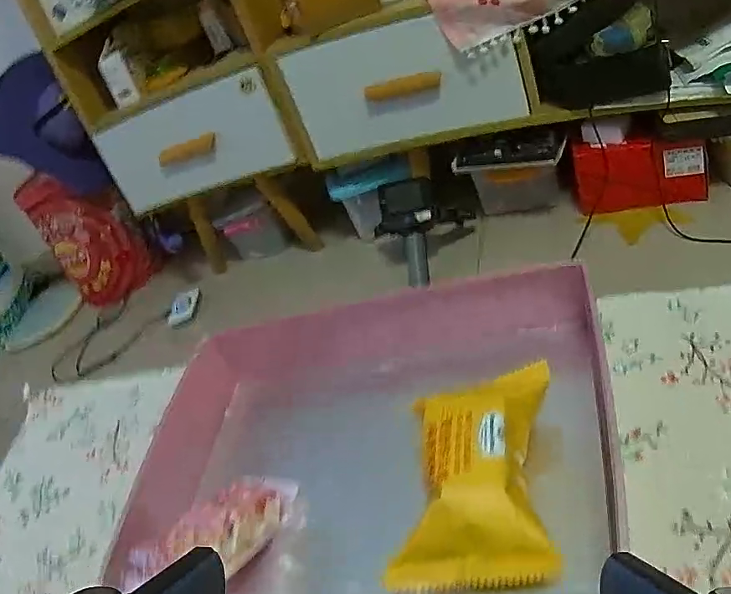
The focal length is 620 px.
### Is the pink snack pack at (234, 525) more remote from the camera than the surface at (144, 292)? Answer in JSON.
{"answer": false}

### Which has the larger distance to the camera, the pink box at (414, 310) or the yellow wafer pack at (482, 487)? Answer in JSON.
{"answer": "pink box"}

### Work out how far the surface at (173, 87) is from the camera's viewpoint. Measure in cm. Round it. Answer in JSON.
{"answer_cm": 102}

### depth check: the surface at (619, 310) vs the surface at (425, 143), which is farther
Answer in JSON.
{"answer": "surface at (425, 143)"}

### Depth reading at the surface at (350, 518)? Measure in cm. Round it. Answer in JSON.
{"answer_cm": 31}

